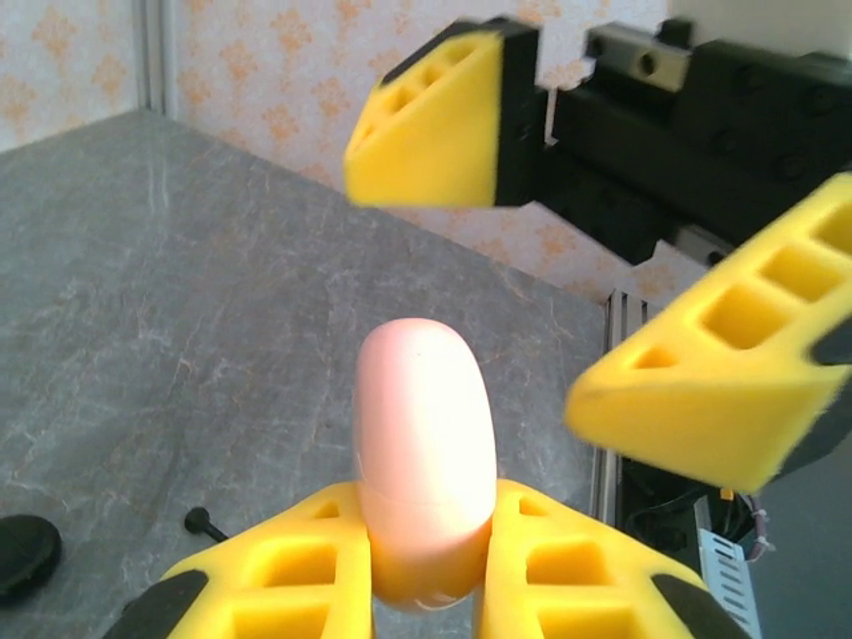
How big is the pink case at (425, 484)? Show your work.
Real size ≈ 4.4 cm
Edge pixels: (418, 318), (431, 609)
Size in pixels = √((431 − 418)² + (609 − 318)²) = 291 px
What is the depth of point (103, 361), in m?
0.411
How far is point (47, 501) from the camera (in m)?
0.325
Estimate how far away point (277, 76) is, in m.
0.709
